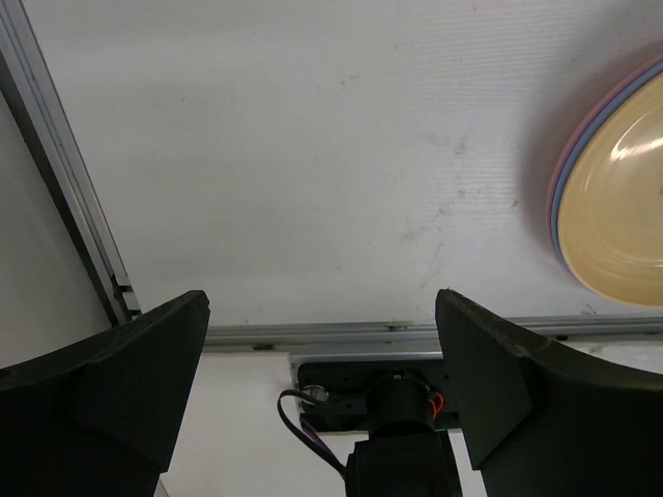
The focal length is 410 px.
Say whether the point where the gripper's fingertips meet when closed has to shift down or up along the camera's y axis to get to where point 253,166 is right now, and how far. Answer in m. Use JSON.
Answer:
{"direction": "up", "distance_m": 0.082}

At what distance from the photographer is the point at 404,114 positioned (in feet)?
0.92

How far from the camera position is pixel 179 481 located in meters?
0.52

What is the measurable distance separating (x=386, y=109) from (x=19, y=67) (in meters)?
0.26

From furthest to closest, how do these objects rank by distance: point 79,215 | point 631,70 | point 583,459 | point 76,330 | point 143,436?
point 76,330 → point 79,215 → point 631,70 → point 143,436 → point 583,459

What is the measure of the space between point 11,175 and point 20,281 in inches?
3.50

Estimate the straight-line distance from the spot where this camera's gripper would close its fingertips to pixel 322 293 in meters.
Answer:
0.21

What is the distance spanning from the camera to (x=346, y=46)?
259mm

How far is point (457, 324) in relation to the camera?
0.395 feet

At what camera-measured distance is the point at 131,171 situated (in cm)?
30.8

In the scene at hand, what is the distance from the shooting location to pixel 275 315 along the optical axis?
14.80 inches

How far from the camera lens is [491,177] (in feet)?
0.99

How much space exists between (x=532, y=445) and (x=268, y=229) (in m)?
0.28

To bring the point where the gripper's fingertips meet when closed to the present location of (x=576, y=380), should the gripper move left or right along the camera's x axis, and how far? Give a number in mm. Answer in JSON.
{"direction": "right", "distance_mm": 45}

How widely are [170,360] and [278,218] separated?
21.7 centimetres

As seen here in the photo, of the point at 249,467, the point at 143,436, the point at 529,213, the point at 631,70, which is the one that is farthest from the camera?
the point at 249,467

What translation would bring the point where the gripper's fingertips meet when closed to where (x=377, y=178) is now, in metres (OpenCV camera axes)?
(0.038, -0.073, 0.155)

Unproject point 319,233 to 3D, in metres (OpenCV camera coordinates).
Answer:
(-0.012, -0.017, 0.330)

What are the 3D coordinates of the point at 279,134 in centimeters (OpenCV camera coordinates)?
(-4.0, -8.6, 29.0)

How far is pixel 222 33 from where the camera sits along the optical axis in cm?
25.7

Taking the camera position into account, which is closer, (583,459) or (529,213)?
(583,459)

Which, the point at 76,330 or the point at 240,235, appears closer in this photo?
the point at 240,235

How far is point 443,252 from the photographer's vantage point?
336mm

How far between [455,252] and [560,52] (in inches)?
6.17

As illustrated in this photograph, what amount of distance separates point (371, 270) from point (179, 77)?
0.673ft

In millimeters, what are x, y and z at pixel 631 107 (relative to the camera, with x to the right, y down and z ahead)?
(174, -86, 234)
